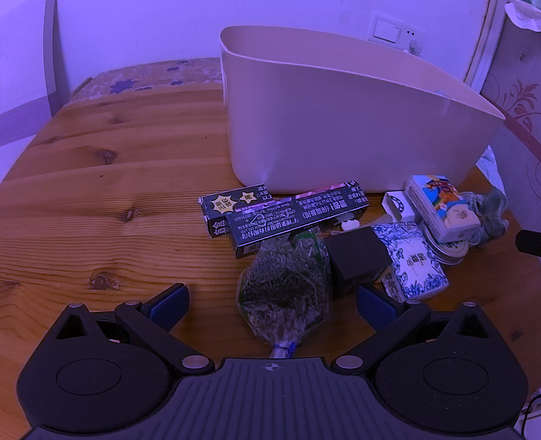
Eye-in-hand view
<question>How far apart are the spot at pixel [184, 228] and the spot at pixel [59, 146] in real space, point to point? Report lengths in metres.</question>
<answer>0.258</answer>
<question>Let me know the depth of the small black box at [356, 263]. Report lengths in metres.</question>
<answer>0.152</answer>
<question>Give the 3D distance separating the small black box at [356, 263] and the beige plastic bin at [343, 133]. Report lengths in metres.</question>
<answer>0.088</answer>
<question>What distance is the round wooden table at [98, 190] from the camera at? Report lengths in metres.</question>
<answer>0.216</answer>
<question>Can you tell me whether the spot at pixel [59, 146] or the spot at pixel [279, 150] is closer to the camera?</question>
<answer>spot at pixel [279, 150]</answer>
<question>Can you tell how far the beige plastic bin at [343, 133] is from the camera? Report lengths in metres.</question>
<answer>0.169</answer>
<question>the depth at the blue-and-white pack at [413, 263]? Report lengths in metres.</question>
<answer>0.165</answer>
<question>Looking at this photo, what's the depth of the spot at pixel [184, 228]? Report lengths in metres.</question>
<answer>0.198</answer>
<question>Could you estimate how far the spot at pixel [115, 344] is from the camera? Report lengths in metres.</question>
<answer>0.060</answer>
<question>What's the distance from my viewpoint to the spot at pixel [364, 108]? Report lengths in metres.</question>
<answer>0.153</answer>
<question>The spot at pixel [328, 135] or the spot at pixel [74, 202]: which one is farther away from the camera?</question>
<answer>spot at pixel [74, 202]</answer>
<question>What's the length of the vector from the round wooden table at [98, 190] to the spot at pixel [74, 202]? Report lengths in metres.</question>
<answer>0.028</answer>
